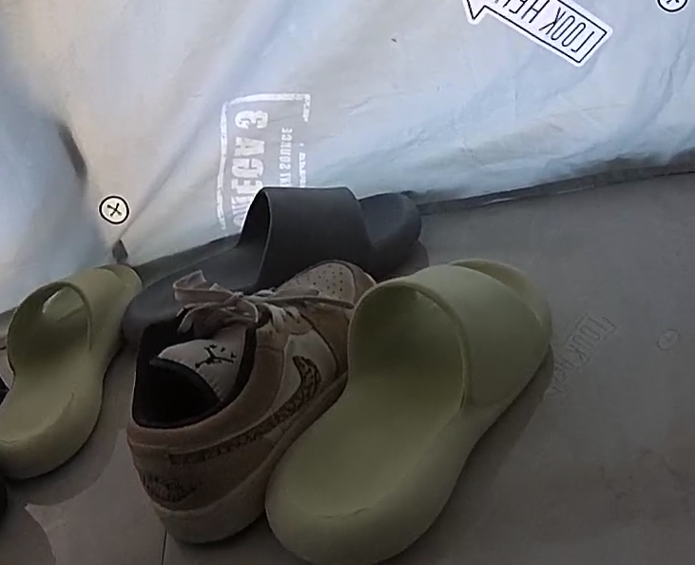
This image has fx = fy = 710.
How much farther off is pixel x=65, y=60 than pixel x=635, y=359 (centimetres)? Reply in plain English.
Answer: I'd say 12.0cm.
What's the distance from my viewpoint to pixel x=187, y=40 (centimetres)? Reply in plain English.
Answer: Depth: 57.2cm.
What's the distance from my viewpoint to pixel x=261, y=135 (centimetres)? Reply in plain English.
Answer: 62.8cm, roughly.
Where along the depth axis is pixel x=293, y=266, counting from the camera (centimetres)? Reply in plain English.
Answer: 55.9cm from the camera.
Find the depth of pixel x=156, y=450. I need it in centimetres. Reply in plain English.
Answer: Its depth is about 36.3cm.
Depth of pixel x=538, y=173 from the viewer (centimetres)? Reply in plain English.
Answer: Roughly 65.8cm.
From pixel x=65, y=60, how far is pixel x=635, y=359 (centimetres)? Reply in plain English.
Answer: Estimated: 51.6cm.
